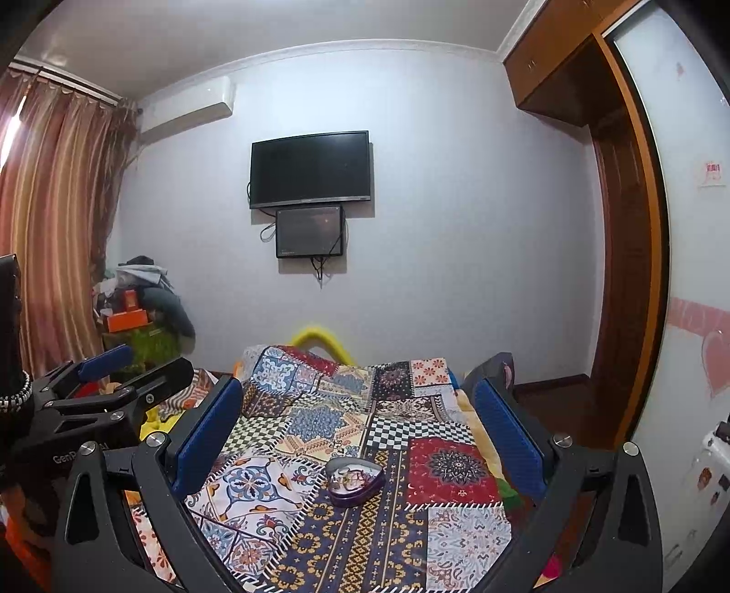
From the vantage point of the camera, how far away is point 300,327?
5.652 ft

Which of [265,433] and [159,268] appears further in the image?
[159,268]

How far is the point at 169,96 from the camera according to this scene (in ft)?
4.522

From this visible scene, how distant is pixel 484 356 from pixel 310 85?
215.3cm

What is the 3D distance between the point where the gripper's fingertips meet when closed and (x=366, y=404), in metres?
0.750

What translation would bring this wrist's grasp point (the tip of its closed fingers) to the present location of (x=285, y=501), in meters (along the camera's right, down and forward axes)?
(-0.112, 0.280, 0.226)

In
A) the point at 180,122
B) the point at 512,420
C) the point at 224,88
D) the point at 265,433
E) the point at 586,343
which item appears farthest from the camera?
the point at 586,343

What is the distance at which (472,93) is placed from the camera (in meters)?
1.405

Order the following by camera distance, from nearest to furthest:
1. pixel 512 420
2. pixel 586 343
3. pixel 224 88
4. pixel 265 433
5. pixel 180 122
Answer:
pixel 512 420
pixel 265 433
pixel 224 88
pixel 180 122
pixel 586 343

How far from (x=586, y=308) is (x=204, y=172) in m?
2.933

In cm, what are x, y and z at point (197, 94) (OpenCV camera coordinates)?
(-113.6, -149.5, 137.2)

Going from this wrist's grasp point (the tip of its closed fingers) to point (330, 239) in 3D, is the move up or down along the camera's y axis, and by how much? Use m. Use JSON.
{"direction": "up", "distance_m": 0.389}

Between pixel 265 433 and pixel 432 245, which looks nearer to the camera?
pixel 265 433

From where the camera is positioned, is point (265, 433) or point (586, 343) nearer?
point (265, 433)

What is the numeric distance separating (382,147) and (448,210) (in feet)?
1.813

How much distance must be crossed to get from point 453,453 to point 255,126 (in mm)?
2007

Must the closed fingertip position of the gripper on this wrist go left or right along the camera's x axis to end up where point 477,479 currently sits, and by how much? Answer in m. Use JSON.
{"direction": "right", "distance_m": 0.207}

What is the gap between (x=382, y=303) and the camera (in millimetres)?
1667

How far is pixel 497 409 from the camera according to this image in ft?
0.351

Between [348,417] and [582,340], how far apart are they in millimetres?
2036

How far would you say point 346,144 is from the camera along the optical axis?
4.814 ft

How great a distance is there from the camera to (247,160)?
5.172 feet

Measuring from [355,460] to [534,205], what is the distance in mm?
1830

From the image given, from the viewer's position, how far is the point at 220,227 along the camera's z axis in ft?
5.429

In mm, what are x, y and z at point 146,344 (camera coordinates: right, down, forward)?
(-1307, 266, 1391)

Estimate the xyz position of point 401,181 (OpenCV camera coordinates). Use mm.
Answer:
(272, -711, 1548)

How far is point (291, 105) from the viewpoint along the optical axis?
4.915 feet
